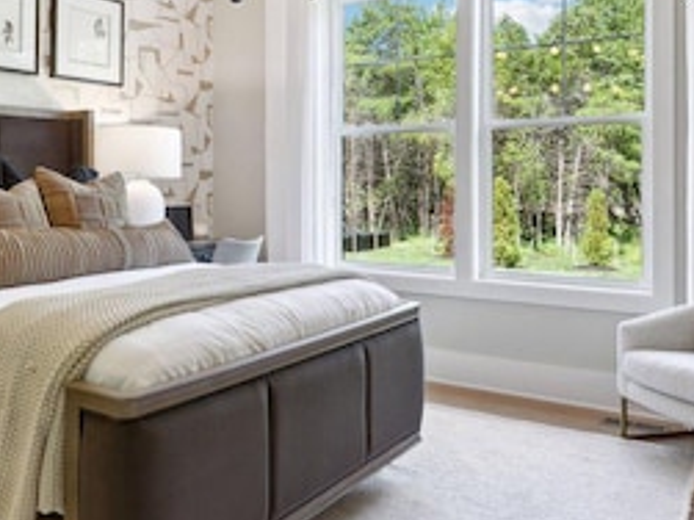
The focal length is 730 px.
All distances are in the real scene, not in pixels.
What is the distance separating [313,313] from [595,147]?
238 centimetres

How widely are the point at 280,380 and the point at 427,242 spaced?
102 inches

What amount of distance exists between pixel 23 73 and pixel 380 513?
2.77 metres

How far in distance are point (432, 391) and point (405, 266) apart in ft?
2.54

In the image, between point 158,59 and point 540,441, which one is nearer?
point 540,441

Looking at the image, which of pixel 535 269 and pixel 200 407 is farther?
pixel 535 269

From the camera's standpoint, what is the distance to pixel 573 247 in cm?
422

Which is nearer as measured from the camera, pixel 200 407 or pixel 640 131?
pixel 200 407

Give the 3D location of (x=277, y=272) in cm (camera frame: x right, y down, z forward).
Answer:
(-27, 4, 269)

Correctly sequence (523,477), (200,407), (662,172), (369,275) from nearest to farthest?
(200,407)
(523,477)
(662,172)
(369,275)

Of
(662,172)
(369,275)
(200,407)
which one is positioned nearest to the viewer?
(200,407)

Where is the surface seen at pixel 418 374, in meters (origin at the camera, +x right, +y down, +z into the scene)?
(0.25, 0.43, 2.96)

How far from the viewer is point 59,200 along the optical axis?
112 inches

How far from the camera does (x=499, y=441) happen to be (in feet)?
11.4

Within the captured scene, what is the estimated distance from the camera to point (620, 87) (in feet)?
13.2

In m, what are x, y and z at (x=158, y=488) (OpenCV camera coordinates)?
(-0.43, 0.51, 1.66)

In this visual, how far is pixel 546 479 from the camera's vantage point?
306 cm

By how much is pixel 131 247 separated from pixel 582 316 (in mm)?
2426

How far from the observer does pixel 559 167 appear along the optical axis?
4210 millimetres

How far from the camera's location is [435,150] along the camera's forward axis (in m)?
4.49

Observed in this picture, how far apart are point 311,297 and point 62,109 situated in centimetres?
228

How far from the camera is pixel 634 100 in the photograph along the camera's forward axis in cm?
402

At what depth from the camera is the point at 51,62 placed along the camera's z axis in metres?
3.78
